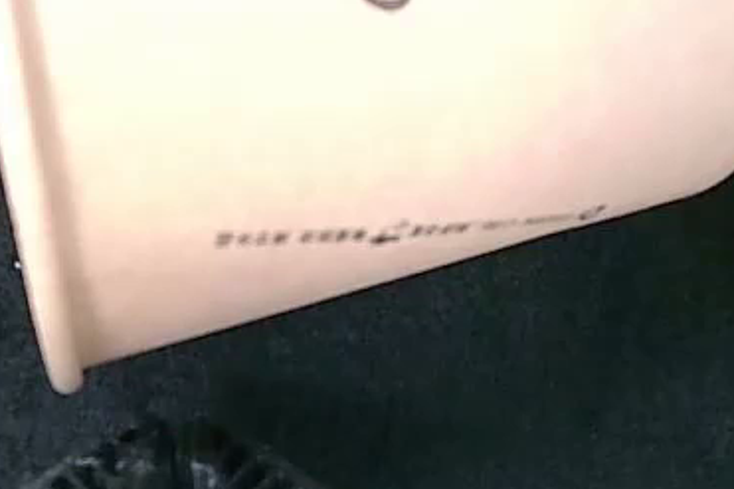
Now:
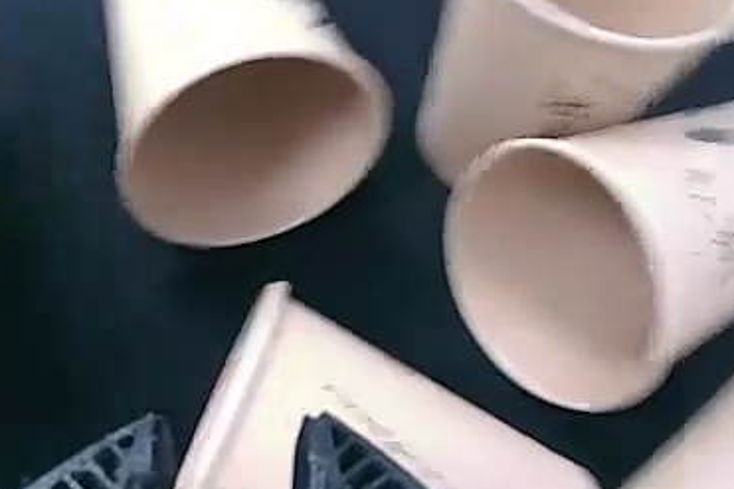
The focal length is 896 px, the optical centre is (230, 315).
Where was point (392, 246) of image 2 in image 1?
out of view
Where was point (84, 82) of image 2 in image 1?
out of view
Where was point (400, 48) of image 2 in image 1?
out of view
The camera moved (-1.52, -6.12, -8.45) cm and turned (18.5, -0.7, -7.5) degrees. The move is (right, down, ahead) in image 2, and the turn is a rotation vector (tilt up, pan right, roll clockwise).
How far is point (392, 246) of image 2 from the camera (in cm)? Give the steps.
Match in image 1: out of view, so can't triangulate
Estimated depth ≈ 27.0 cm
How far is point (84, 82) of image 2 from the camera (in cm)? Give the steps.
Match in image 1: out of view, so can't triangulate
Estimated depth ≈ 29.5 cm
